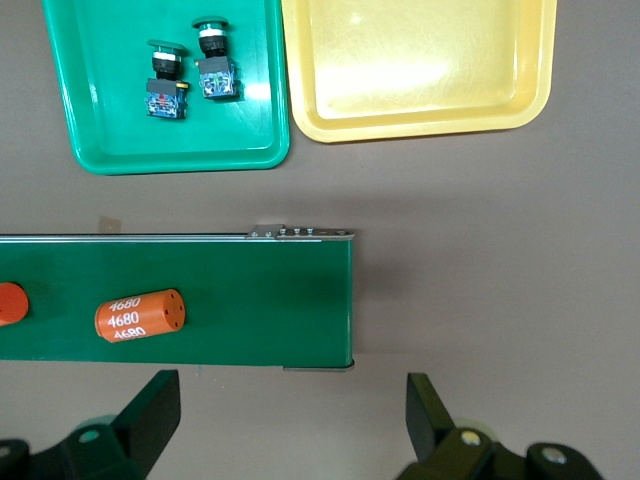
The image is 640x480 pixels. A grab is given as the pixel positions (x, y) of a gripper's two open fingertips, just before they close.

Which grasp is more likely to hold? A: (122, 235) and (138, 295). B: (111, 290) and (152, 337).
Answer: B

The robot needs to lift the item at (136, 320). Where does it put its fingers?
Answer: [[132, 286], [149, 337]]

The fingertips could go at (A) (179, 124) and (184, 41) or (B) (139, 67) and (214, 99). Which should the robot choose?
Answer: A

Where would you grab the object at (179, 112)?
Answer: [[166, 38], [177, 123]]

